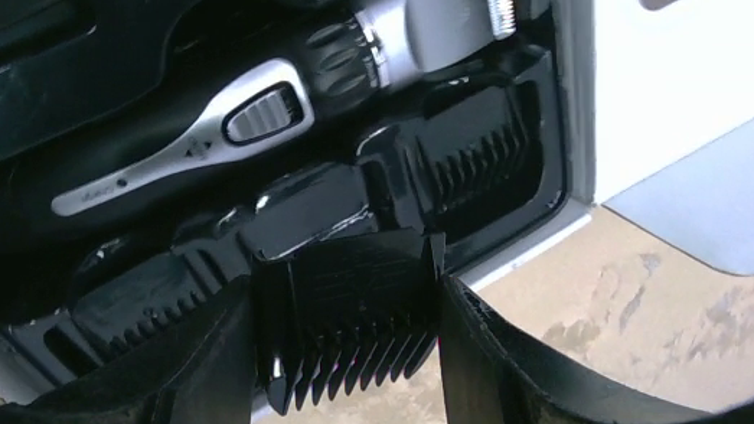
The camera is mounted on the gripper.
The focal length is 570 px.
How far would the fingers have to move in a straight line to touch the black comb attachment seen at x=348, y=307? 1.2 centimeters
